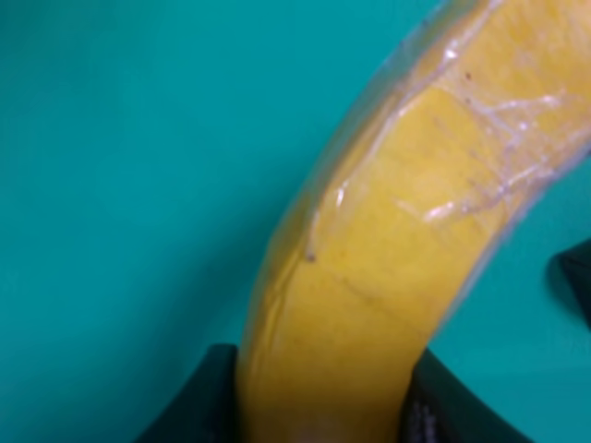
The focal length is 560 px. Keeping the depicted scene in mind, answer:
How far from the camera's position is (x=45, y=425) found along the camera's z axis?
269 millimetres

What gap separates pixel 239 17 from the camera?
247 mm

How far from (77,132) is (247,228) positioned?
0.085 meters

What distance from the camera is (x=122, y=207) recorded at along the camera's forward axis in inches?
10.02

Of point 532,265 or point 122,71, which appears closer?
point 122,71

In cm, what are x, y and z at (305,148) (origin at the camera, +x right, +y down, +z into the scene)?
(0.4, -3.5, 26.3)

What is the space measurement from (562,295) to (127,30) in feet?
0.817

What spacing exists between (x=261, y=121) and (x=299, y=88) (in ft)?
0.075

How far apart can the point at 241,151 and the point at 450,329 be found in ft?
0.462

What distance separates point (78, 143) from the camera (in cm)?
24.6

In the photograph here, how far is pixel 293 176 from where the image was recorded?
0.264 meters

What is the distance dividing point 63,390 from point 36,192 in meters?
0.095

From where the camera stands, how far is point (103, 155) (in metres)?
0.249

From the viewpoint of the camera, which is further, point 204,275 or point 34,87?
point 204,275

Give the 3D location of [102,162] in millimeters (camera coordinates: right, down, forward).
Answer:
(-86, -26, 249)

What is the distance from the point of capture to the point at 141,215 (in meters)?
0.257

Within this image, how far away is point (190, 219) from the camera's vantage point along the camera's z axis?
261mm

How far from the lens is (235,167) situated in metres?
0.259

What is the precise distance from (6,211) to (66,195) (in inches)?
1.02

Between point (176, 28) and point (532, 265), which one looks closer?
point (176, 28)

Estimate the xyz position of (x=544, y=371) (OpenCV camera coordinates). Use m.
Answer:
(0.133, 0.080, 0.305)
